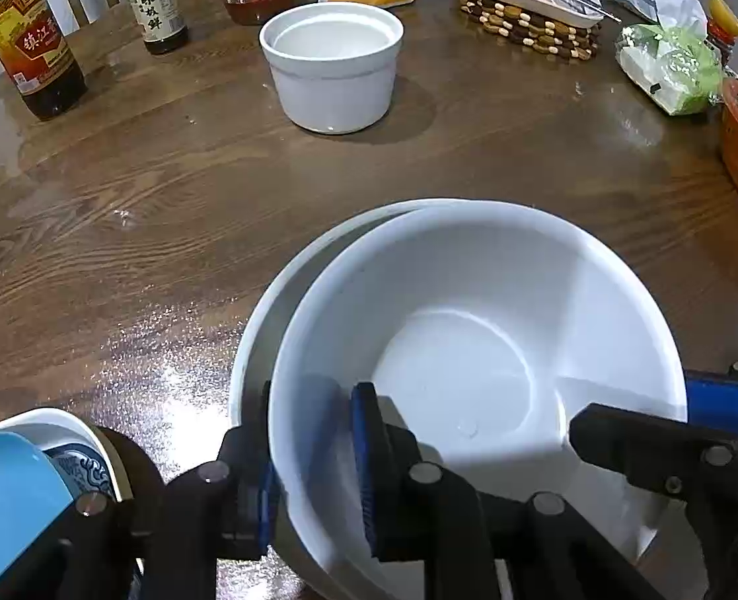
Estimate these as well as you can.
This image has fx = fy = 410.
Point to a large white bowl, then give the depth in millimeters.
[475, 363], 140mm

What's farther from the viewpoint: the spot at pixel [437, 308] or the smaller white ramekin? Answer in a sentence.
The smaller white ramekin is farther.

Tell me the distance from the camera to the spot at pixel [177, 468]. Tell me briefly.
Around 150mm.

